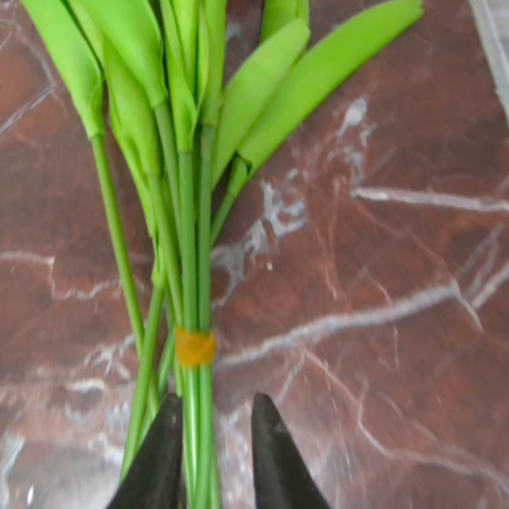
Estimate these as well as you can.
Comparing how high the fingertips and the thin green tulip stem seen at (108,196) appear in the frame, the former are lower.
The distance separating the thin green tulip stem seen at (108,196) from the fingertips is 7.7 centimetres.
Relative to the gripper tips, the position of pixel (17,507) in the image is lower.
